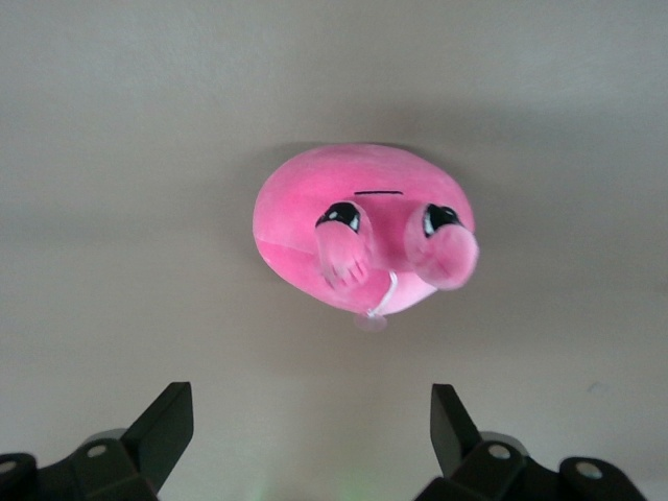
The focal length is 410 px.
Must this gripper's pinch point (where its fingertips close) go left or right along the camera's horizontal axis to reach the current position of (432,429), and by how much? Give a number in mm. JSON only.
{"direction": "right", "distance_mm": 46}

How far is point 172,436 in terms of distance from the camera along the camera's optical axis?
0.135 meters

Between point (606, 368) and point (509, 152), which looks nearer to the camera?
point (509, 152)

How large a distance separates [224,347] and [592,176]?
455 mm

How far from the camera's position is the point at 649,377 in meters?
0.531

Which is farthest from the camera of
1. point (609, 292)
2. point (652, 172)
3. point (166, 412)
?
point (609, 292)

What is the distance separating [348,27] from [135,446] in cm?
36.5

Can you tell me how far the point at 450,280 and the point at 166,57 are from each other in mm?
321

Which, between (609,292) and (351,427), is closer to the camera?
(609,292)

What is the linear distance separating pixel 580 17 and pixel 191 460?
687 mm

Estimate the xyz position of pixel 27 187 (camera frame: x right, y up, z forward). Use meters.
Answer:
(-0.314, 0.069, 0.406)

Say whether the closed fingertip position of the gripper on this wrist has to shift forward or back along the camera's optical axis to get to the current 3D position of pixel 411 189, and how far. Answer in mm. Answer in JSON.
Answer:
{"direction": "forward", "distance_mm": 130}

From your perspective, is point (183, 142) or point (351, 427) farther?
point (351, 427)

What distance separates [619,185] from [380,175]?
0.990ft

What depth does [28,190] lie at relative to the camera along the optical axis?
408 millimetres

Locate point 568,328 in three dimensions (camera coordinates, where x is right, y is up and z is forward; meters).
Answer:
(0.285, -0.091, 0.496)

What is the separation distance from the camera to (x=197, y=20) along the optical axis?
1.167 ft

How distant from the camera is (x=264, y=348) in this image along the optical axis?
491 millimetres

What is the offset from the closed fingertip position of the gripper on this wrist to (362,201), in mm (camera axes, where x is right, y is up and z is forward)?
(28, 100, 124)

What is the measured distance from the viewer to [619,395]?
54.1cm

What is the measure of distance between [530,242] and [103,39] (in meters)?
0.470

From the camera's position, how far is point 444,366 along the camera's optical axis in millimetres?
512

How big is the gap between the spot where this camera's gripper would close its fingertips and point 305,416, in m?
0.402

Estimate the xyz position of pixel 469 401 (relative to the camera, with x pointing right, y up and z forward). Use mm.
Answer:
(175, -195, 535)

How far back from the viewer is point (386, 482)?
590 millimetres

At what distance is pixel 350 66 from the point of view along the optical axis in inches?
14.75

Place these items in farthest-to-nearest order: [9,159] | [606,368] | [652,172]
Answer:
[606,368] > [652,172] > [9,159]
